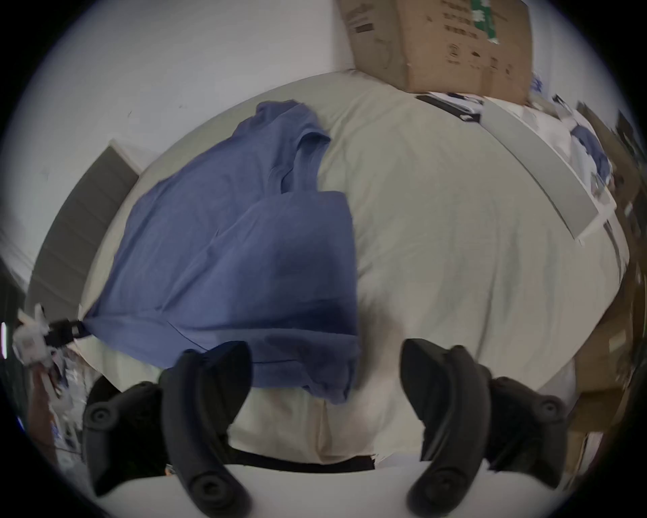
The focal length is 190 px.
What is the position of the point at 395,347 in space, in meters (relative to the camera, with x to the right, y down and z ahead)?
(0.049, 0.061, 0.117)

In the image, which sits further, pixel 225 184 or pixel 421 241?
pixel 225 184

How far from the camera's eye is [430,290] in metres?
0.127

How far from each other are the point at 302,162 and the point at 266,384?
0.763ft

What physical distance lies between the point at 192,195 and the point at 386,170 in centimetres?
28.1

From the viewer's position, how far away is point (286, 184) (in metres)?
0.201

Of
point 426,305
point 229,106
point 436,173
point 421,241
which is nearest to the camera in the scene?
point 426,305

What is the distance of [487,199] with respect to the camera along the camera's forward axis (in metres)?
0.144

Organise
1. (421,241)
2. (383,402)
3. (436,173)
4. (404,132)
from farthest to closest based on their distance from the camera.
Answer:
(404,132), (436,173), (421,241), (383,402)

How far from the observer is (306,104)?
33.4 cm

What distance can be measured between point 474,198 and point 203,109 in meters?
1.254

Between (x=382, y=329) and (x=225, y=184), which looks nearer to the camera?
(x=382, y=329)

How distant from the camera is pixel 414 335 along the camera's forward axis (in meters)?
0.117

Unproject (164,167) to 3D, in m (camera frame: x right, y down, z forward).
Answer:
(-0.545, -0.317, 0.460)

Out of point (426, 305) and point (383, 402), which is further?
point (426, 305)

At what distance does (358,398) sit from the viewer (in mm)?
107

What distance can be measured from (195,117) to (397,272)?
1.283 meters

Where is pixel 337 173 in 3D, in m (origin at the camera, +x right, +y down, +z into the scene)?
(0.016, -0.093, 0.196)

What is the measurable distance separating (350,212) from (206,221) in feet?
0.581

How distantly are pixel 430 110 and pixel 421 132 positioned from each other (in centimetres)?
10.1

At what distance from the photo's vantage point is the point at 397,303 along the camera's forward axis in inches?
5.11

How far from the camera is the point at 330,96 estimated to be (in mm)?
331

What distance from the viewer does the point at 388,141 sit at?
0.684 feet
